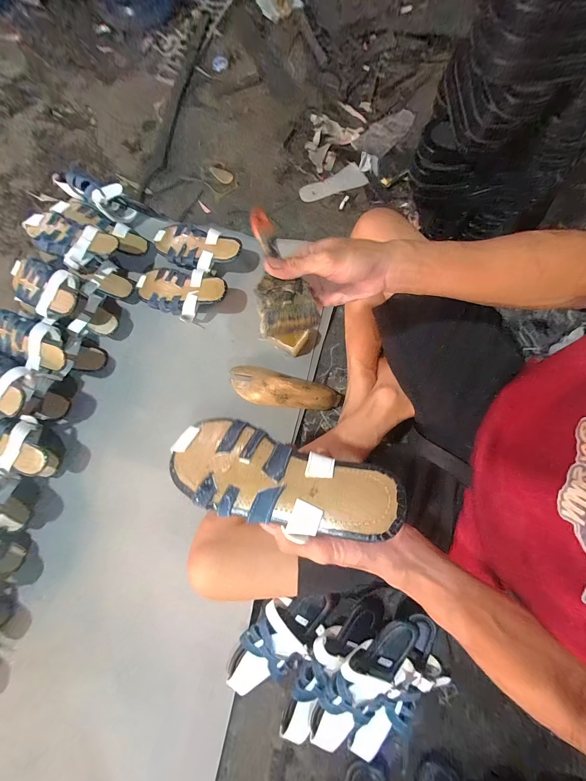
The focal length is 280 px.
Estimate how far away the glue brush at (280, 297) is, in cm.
30.3
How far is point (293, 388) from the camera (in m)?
0.55
